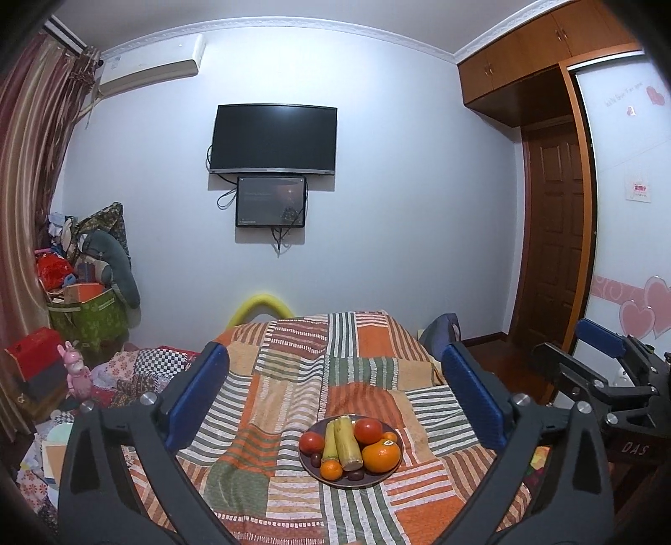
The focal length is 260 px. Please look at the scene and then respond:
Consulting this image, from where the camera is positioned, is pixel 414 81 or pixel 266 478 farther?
pixel 414 81

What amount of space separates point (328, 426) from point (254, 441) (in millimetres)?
149

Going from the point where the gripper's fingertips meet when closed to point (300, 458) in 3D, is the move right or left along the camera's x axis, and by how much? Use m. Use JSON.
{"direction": "left", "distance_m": 0.063}

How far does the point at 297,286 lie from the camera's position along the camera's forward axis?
155.4cm

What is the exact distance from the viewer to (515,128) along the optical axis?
1.676m

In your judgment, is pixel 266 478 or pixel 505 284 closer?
pixel 266 478

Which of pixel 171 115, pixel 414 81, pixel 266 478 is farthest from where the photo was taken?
pixel 414 81

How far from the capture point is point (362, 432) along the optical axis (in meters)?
0.371

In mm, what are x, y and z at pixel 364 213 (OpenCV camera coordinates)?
(173, -352, 1562)

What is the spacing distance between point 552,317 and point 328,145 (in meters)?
2.104

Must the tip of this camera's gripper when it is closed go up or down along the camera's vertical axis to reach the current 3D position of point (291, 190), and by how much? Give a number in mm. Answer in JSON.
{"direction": "up", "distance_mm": 481}

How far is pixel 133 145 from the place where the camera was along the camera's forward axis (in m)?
1.129

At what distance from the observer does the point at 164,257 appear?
1328 millimetres

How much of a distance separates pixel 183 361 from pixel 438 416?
880 millimetres

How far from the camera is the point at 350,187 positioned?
4.961 feet

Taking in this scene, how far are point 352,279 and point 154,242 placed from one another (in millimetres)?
1284

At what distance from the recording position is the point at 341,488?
0.309 metres

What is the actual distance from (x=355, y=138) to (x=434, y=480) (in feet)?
5.420

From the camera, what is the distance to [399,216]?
63.54 inches

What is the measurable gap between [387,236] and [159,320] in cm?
160.2

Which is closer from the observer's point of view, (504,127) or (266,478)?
(266,478)

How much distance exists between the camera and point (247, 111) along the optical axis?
122.4cm

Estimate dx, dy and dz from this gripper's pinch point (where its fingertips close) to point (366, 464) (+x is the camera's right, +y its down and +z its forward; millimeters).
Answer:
(50, 287, 207)

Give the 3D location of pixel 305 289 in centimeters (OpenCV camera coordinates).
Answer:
(-19.0, 11.2, 156.7)

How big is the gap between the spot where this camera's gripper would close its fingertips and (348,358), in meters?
0.634

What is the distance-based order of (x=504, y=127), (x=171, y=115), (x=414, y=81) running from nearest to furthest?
1. (x=171, y=115)
2. (x=414, y=81)
3. (x=504, y=127)

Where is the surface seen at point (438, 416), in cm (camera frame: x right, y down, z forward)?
(23.3, 33.0, 48.5)
